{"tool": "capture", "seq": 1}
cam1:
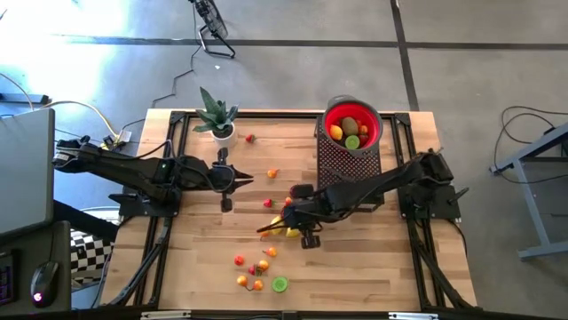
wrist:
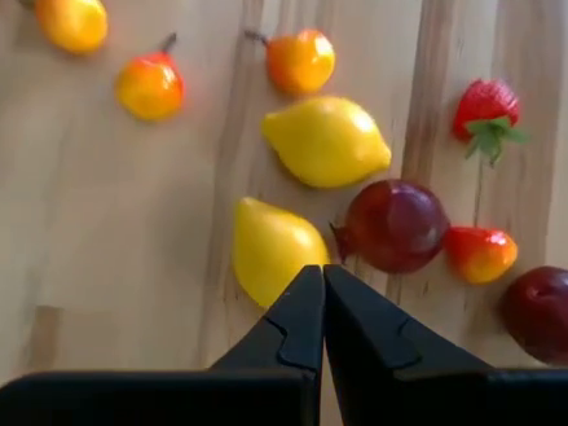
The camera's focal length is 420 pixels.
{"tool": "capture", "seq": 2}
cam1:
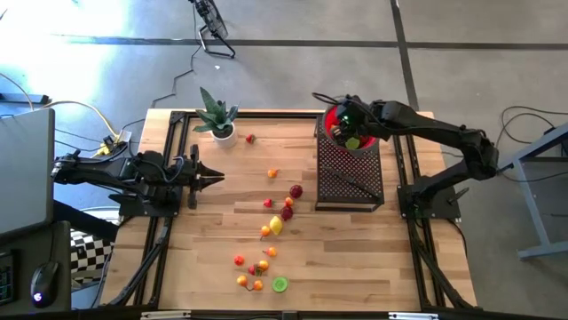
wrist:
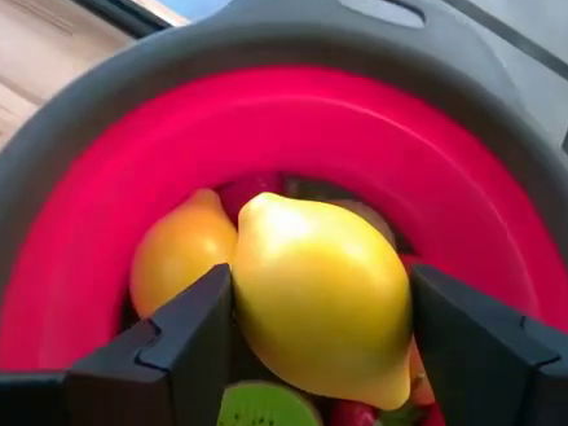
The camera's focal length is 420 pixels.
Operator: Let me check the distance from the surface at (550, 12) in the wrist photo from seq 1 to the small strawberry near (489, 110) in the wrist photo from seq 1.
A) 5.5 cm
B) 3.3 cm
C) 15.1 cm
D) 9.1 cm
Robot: D
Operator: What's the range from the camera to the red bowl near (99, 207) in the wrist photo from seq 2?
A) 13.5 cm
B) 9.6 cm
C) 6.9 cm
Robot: A
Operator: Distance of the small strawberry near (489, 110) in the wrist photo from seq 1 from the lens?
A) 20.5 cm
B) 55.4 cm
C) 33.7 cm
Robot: A
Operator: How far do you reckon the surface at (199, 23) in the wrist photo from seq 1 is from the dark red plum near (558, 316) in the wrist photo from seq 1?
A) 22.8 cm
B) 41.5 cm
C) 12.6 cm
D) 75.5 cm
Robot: A
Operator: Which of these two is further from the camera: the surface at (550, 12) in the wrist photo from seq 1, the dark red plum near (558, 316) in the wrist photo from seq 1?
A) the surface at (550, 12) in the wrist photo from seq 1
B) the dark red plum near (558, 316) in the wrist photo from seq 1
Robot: A
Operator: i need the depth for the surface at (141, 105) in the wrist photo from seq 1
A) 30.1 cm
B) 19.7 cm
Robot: B
